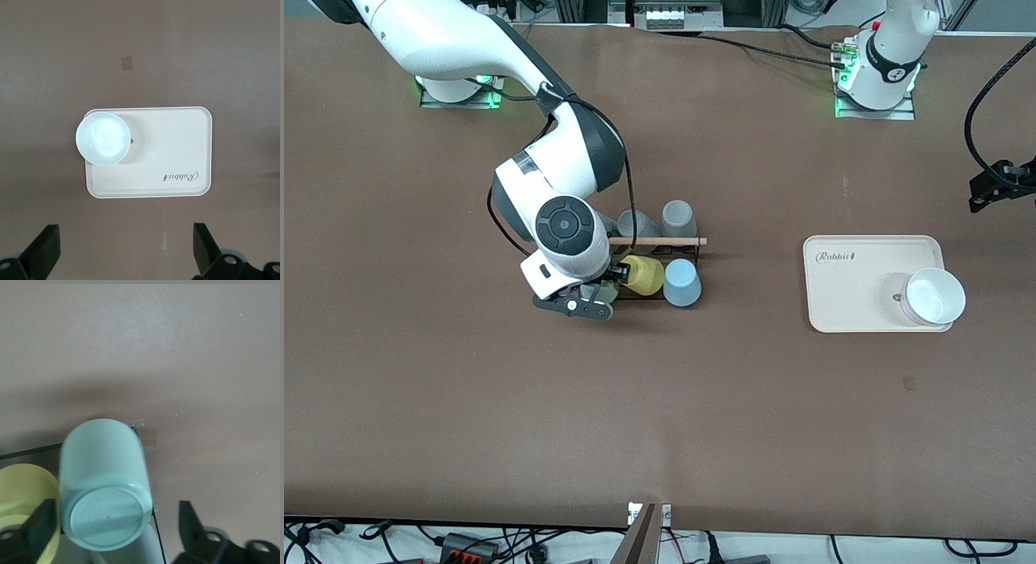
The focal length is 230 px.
Tell me how far into the scene the surface at <114, 333> sits, measured from the camera. Reply in plain English.
The surface at <114, 333> sits about 25.4 centimetres away.
what is distance of the mint-green cup at <104, 485> to the camera
Reply in plain English.
Around 13.9 centimetres.
how far the mint-green cup at <104, 485> from the yellow cup at <13, 502>
Reply in plain English.
Approximately 6.7 centimetres.
How far does the camera sit from the surface at <164, 311>? Reply in plain English.
The depth is 25.4 centimetres.
Range to the yellow cup at <13, 502>? Reply in plain English.
It's roughly 15.0 centimetres from the lens.
Determine whether the surface at <262, 521> is located at a distance greater than 46 centimetres from the camera. Write 1 for yes and 0 for no.
0
what is distance between the surface at <238, 490> and the surface at <114, 333>
Reply in plain English.
Straight line: 27.7 centimetres.
